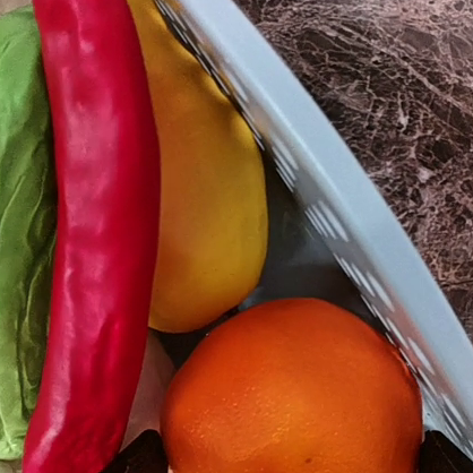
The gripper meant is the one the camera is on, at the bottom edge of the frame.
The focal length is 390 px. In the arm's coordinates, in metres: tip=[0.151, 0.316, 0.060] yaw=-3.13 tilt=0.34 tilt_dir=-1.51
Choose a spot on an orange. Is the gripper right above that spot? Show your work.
Orange: at (297, 420)
Spot straight below the gripper: (293, 454)
Offset right in the image ≈ 0.001 m
Offset up in the image ≈ 0.018 m
Image right, in the arm's axes = (cos(yaw), sin(yaw)) = (cos(-3.13), sin(-3.13)) = (-1.000, -0.012)
Image up, in the arm's axes = (-sin(yaw), cos(yaw)) = (0.012, -1.000)
Move = offset right * image right + offset up * image up = 0.001 * (-1.000, -0.012) + 0.018 * (0.012, -1.000) = (-0.001, -0.018) m
Target = tip + move = (0.151, 0.316) + (-0.001, -0.018) = (0.150, 0.298) m
Distance to move = sqrt((-0.001)^2 + (-0.018)^2) = 0.018 m
Lined up (within 0.02 m)? 0.018 < 0.02, so yes
